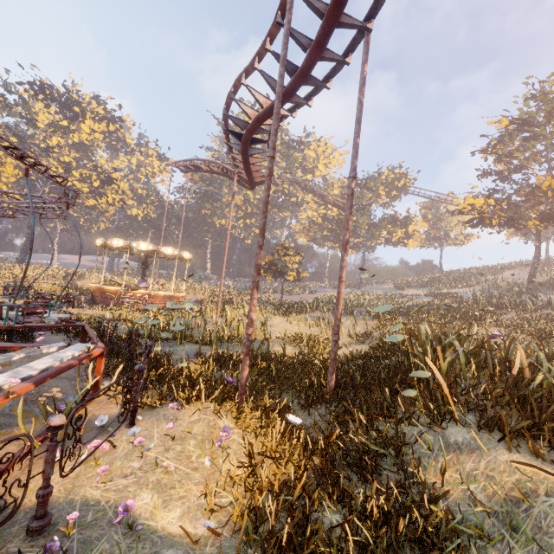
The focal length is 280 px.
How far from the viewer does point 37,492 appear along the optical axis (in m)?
2.79

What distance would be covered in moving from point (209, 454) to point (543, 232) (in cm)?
4946

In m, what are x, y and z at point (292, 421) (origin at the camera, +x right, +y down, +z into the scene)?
(0.26, 2.51, 4.80)

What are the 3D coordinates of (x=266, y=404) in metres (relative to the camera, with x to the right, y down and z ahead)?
(-0.24, 2.88, 6.25)

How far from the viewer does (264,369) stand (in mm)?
8797

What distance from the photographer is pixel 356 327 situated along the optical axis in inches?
699

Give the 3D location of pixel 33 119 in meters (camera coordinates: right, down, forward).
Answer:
(-34.56, -22.40, 39.28)

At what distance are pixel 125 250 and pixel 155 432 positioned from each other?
25.1 metres

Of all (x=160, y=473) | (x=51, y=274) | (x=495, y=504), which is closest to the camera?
(x=495, y=504)

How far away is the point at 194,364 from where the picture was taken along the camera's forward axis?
908 centimetres

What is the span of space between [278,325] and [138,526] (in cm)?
1407

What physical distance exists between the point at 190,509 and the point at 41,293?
5.72 meters

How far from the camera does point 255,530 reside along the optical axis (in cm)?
330

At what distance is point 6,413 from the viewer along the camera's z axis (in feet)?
16.9

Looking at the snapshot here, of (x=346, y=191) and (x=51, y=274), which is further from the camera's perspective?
(x=346, y=191)

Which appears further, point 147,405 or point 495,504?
point 147,405

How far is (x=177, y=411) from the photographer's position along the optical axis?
5363mm

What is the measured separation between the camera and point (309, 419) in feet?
19.8

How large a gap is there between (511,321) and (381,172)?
3377 centimetres

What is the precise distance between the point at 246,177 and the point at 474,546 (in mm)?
16664

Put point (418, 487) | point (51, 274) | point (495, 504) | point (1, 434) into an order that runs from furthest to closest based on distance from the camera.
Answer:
point (51, 274) > point (1, 434) > point (418, 487) > point (495, 504)

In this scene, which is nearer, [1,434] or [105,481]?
[105,481]

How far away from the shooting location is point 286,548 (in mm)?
2828
